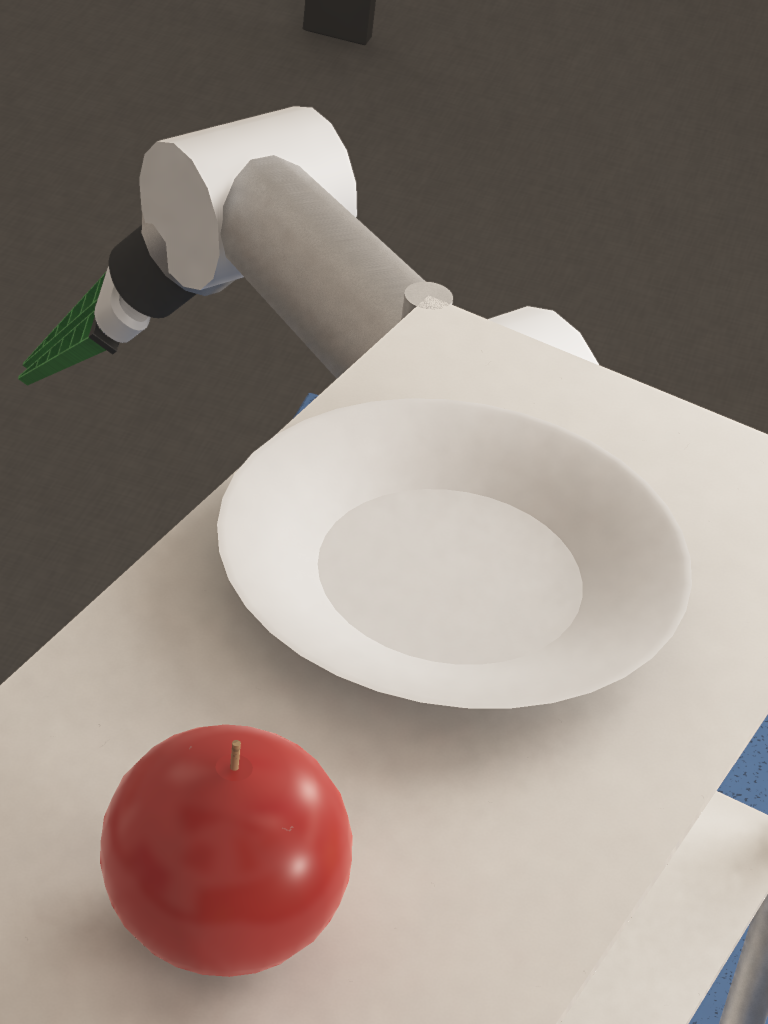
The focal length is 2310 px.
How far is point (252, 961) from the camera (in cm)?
67.9
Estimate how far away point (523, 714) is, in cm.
81.1
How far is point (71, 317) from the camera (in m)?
1.758
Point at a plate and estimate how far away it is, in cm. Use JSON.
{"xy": [454, 553], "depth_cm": 86.9}
